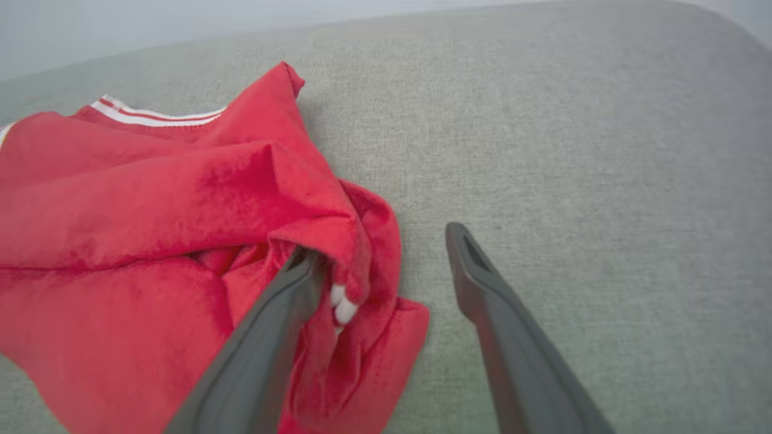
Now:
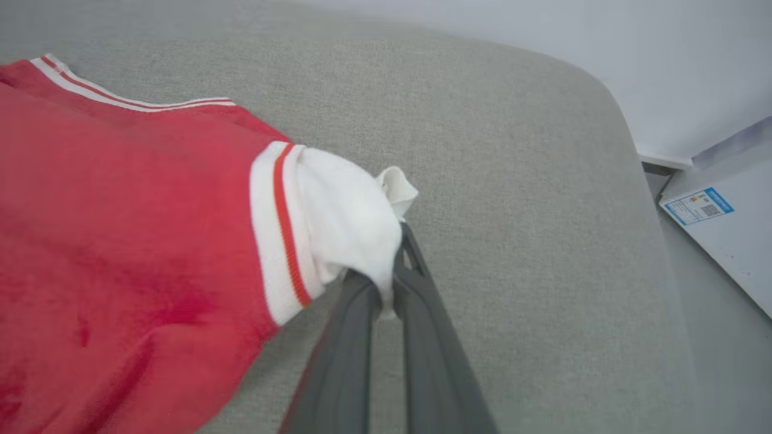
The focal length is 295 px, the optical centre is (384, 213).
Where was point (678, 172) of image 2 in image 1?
out of view
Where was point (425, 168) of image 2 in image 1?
[528, 118]
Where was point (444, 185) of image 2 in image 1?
[560, 131]
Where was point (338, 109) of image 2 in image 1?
[407, 83]
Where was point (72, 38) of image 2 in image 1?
[146, 86]
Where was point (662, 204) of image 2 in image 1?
out of view
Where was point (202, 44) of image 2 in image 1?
[262, 64]
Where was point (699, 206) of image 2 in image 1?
out of view
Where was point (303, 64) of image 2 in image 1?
[361, 55]
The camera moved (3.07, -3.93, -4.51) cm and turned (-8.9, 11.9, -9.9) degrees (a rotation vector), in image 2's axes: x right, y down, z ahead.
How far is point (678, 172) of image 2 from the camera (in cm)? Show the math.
In image 1: out of view, so can't triangulate
Estimated depth ≈ 76.7 cm
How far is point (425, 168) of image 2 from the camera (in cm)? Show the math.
In image 1: (528, 118)
Lens distortion: small
Without the rotation = (528, 118) rotated by (8.9, -11.9, 9.9) degrees = (481, 96)
Disparity in y = 96 - 168 = -72 px
Pixels from centre = 96 - 213 = -117 px
Depth = (focal length × move down - pixels from centre × move ahead) / disparity = (295 × (-3.93) - (-117) × (-4.51)) / (-72) = (-1159.35 - 527.67) / (-72) = -1687.02 / (-72) = 23.4 cm
